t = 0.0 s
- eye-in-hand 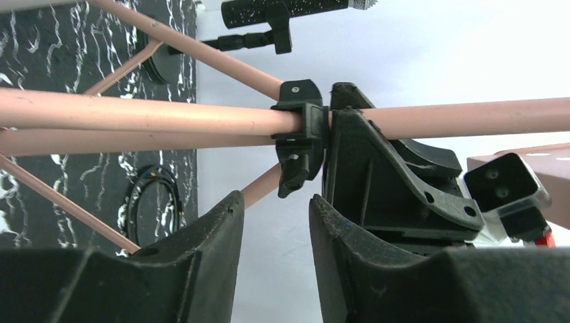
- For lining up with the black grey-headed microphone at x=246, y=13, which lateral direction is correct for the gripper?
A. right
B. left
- B.
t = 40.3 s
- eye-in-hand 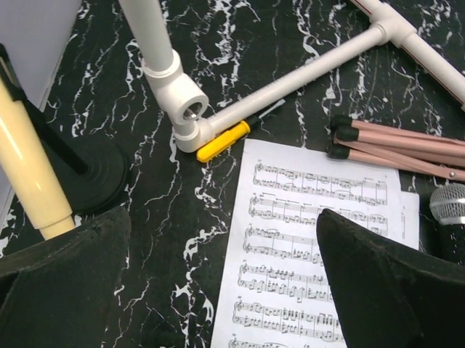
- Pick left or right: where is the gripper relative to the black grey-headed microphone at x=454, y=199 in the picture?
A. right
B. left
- B.
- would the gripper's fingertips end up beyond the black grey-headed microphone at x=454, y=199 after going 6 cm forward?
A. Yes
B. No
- B.
